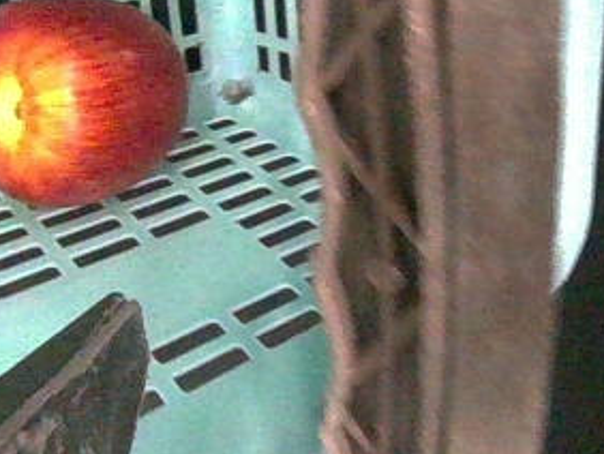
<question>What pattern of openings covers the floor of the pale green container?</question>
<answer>Rows of rectangular slots</answer>
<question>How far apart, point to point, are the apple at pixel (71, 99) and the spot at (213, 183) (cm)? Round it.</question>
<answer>Straight line: 8 cm.</answer>
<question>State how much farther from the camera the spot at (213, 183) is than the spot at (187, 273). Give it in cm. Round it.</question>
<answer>5 cm.</answer>
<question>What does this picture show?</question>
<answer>A red and yellow apple sits in a pale green slotted plastic basket, with a brown ribbed gripper finger in front and a dark pointed piece at the lower left.</answer>
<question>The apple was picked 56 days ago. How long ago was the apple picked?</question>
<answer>56 days ago</answer>
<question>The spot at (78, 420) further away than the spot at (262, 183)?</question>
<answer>no</answer>
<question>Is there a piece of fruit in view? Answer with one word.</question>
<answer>Yes</answer>
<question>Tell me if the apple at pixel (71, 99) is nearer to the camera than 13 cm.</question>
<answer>no</answer>
